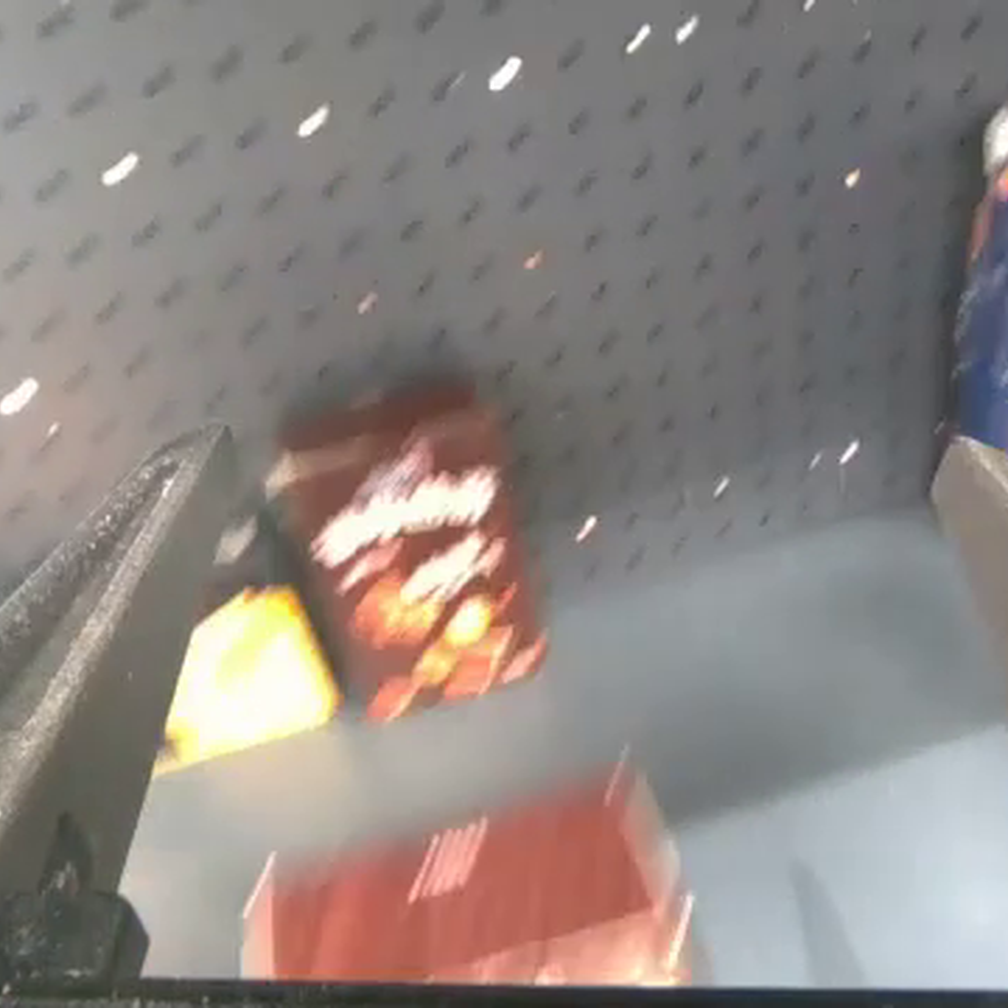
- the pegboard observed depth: 32.6 centimeters.
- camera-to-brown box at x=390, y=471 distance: 36.0 centimeters.
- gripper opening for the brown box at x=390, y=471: 8.7 centimeters.
